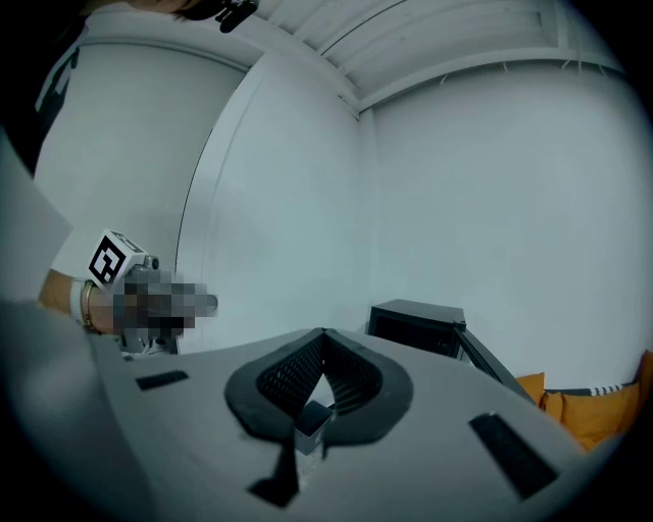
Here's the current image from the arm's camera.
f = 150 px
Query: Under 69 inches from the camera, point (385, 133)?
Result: yes
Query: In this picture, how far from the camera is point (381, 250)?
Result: The distance from the camera to point (381, 250) comes out to 39.7 inches.
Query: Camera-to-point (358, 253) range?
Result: The depth of point (358, 253) is 42.6 inches.
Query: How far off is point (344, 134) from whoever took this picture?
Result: Looking through the camera, point (344, 134) is about 41.2 inches away.
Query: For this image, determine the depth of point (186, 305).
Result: The distance from the camera to point (186, 305) comes out to 6.3 inches.
